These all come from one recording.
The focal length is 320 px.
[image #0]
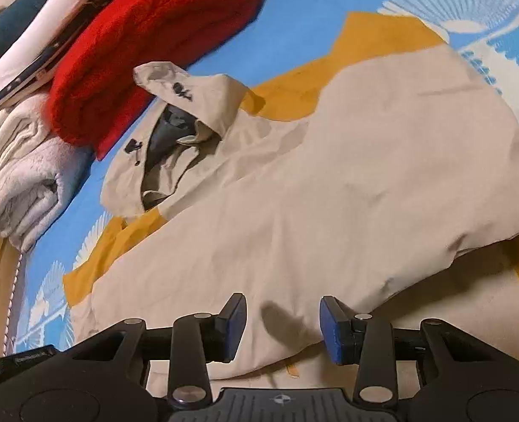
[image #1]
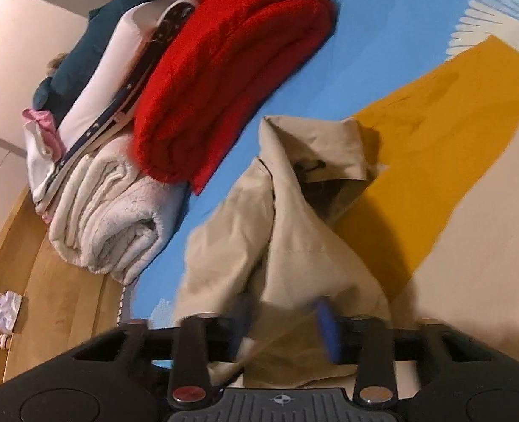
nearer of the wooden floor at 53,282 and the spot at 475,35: The spot at 475,35.
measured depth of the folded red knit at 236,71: 61.0 cm.
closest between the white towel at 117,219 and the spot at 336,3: The spot at 336,3.
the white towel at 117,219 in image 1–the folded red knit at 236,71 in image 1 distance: 53.6 cm.
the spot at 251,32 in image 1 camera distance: 54.2 cm.
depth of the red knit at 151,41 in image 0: 58.4 cm.
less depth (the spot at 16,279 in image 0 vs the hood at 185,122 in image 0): The hood at 185,122 in image 0.
